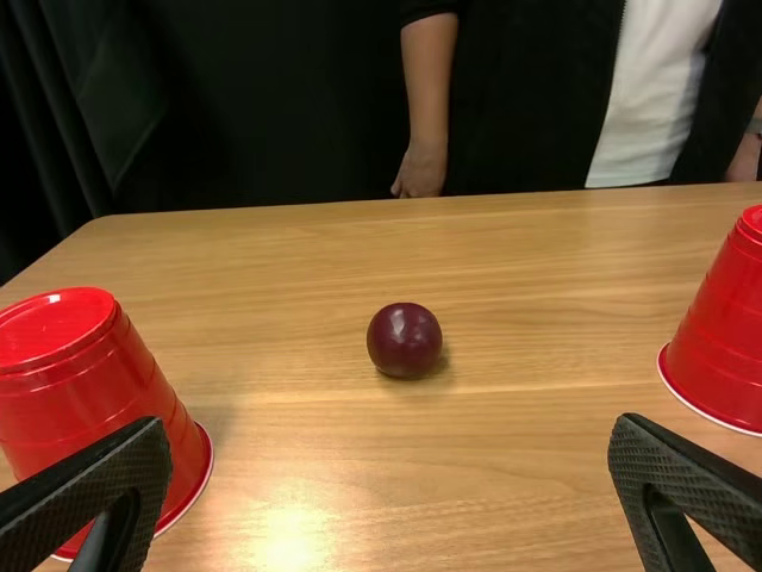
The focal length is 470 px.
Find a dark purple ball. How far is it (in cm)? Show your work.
Pixel: (403, 333)
Endpoints: (367, 340), (442, 340)
Span in pixels = 442 - 367 = 75 px
Real span ~ 5.1 cm
Depth = focal length * real span / span in pixels = 470 * 5.1 / 75 = 32.0 cm
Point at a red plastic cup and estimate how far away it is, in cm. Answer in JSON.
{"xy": [80, 375], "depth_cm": 20.2}
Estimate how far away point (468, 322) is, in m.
0.38
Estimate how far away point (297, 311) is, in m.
0.41
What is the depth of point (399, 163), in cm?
69.4
